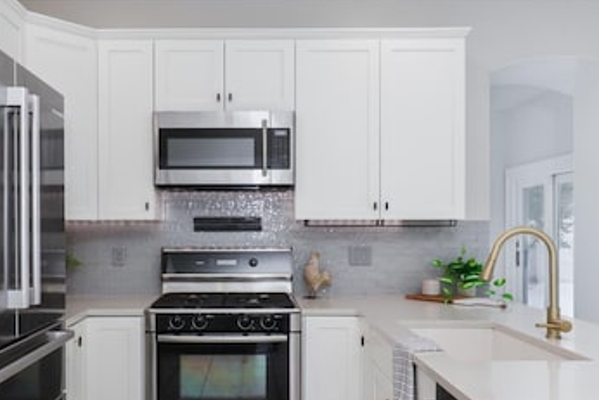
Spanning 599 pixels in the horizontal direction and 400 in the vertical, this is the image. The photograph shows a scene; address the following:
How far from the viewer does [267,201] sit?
3704 mm

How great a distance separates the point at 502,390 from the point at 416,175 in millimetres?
2099

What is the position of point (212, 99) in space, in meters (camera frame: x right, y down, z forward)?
(-0.47, -0.53, 3.41)

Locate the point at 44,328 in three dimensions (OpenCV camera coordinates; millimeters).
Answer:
(-826, 413, 1957)

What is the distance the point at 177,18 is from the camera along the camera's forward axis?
3684 mm

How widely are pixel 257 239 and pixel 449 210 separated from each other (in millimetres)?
1065

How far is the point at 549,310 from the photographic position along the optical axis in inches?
91.9

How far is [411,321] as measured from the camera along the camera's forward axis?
108 inches

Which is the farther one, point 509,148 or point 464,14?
point 509,148

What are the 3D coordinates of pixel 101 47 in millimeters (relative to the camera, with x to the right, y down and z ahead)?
(-1056, -806, 3361)

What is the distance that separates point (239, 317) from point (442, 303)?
1114 mm

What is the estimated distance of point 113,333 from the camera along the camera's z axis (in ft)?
9.88

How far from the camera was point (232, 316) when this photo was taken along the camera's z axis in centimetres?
300

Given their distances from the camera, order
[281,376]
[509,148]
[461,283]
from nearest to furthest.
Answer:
[281,376]
[461,283]
[509,148]

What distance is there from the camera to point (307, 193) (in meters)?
3.41

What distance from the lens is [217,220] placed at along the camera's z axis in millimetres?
3631

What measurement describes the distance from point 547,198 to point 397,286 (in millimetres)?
2672

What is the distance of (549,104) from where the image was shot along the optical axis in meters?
5.86

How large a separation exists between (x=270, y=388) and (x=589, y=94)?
286 cm

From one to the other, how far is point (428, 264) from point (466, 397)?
2423 mm

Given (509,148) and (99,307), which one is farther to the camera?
(509,148)

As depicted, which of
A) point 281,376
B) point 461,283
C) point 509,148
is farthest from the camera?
point 509,148

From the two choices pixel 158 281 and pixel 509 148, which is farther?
pixel 509 148
